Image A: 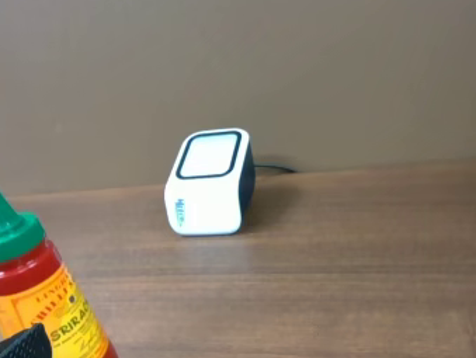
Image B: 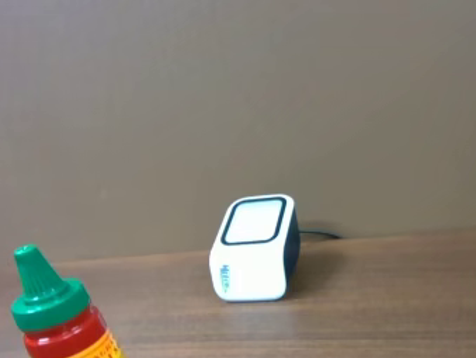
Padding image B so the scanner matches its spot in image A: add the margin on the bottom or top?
bottom
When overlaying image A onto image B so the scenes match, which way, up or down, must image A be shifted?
down
